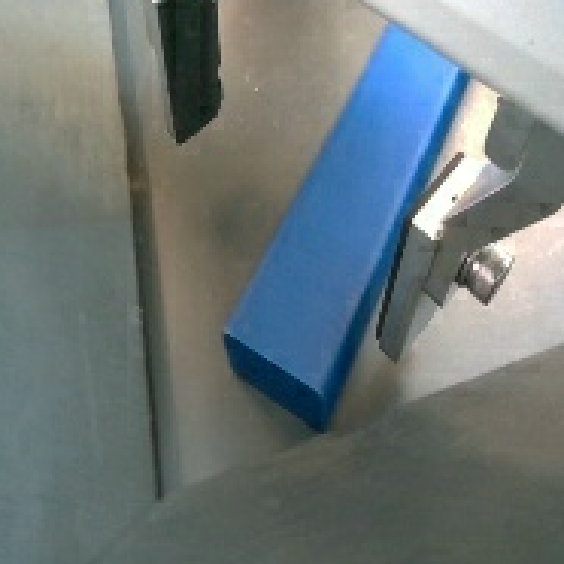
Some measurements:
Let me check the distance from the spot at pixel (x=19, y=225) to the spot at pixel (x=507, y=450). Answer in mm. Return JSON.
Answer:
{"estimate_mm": 133}
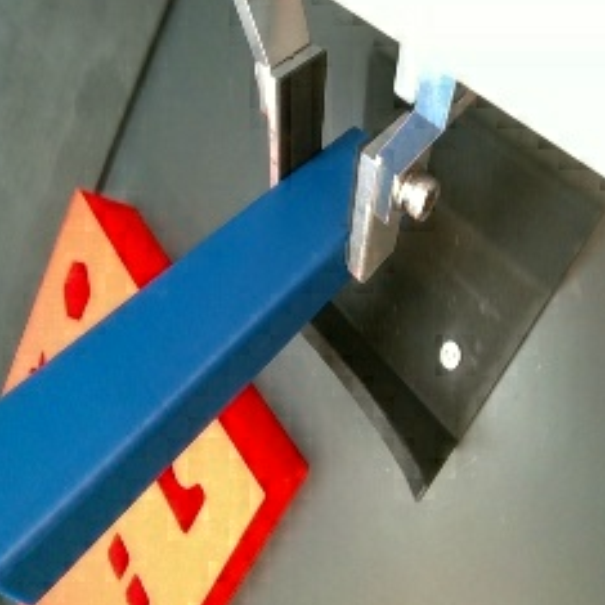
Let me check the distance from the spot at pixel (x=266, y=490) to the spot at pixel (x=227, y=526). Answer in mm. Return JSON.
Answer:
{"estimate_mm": 29}
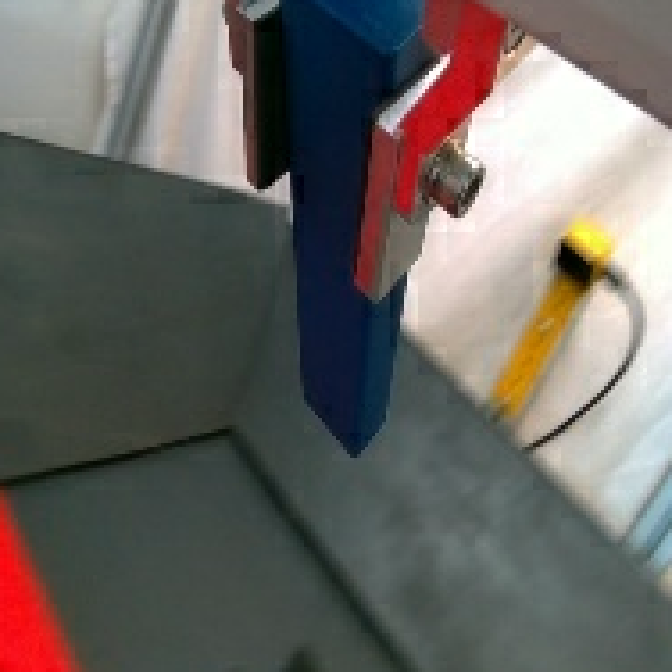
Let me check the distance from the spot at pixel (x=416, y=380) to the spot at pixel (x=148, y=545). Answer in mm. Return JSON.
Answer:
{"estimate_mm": 312}
